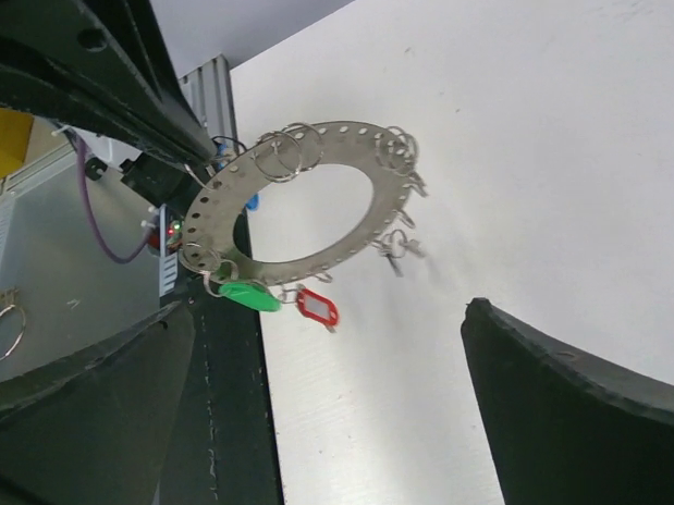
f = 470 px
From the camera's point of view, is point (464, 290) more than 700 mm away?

no

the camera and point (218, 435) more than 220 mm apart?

yes

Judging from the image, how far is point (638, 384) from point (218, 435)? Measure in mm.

440

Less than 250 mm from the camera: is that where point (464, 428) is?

no

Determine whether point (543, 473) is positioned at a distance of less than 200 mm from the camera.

yes

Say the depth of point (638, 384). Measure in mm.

83

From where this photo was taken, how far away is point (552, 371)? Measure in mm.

90

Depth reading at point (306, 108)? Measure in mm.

625

